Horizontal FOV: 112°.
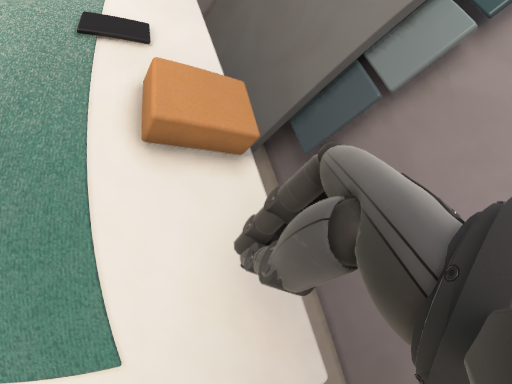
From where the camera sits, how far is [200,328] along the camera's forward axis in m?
0.25

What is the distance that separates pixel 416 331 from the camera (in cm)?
5.0

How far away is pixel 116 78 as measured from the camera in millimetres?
328

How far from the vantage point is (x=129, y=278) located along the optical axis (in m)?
0.23

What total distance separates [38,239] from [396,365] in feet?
4.77

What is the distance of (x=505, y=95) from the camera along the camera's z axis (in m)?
0.61

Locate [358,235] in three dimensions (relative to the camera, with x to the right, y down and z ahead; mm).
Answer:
(32, 13, 76)

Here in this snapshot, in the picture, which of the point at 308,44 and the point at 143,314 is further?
the point at 308,44

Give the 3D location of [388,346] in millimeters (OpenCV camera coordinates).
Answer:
(655, 763, 1023)

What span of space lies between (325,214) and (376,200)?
1.9 centimetres

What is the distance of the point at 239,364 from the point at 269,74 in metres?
1.23

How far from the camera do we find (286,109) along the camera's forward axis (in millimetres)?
1136

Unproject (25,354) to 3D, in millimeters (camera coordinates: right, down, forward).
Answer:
(-204, 144, 135)

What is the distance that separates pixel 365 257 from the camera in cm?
6.9

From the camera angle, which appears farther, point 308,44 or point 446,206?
point 308,44

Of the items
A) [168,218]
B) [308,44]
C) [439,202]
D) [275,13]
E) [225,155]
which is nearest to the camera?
[439,202]

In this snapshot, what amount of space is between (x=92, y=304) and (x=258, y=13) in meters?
1.54

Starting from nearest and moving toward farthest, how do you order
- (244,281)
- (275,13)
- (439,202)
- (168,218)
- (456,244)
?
(456,244)
(439,202)
(168,218)
(244,281)
(275,13)

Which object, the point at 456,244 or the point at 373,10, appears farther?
the point at 373,10

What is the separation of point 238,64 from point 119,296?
57.14 inches

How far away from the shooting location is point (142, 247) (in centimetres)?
25.8

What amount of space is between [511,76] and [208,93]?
1097 mm

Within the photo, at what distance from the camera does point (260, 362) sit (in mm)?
270
